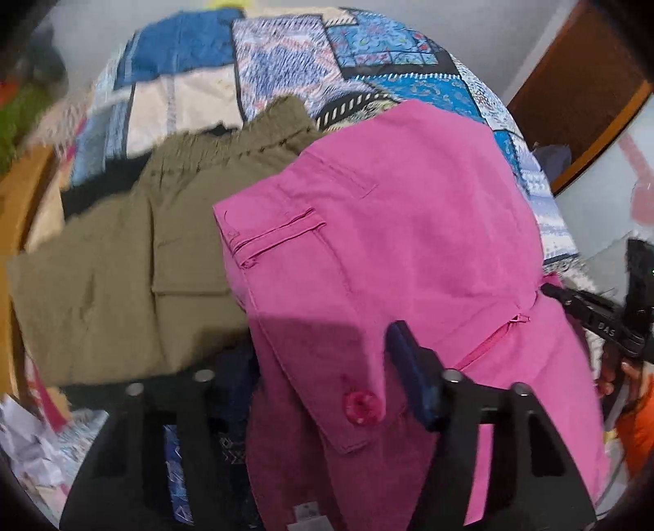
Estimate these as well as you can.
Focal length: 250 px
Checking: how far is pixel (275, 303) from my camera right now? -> 0.11 metres
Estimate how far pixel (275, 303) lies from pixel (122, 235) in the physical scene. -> 0.16 metres
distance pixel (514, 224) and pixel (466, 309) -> 0.10 metres
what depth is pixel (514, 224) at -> 0.16 metres
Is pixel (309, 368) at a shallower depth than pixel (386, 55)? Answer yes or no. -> yes
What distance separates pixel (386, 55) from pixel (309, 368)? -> 0.49 metres
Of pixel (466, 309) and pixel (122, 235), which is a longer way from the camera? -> pixel (122, 235)
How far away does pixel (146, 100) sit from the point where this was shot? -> 0.22 metres
